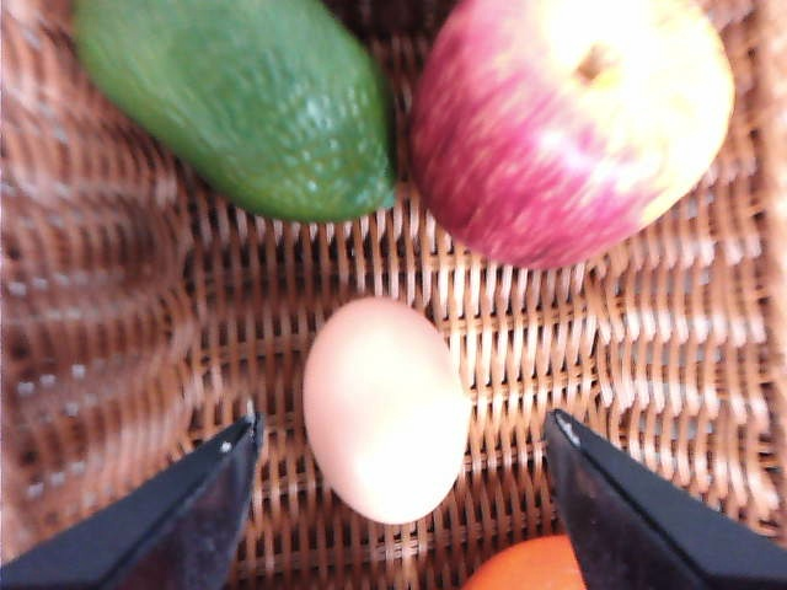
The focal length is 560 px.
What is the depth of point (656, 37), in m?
0.118
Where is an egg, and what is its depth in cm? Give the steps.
Position in the image: (384, 409)
Edge pixels: (387, 299), (387, 524)
Size in pixels = 524 - 299 = 225 px
True size ≈ 5.9 cm
Distance = focal length × true size / size in pixels = 560 × 5.9 / 225 = 14.7 cm
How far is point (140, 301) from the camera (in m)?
0.146
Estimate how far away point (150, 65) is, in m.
0.113
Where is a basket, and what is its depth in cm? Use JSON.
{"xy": [111, 307], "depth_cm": 13.6}
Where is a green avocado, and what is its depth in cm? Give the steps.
Position in the image: (245, 106)
Edge pixels: (123, 111), (391, 111)
Size in pixels = 391 - 123 = 268 px
True size ≈ 5.9 cm
Distance = focal length × true size / size in pixels = 560 × 5.9 / 268 = 12.3 cm
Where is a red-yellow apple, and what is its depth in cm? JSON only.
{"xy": [566, 123], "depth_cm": 10.9}
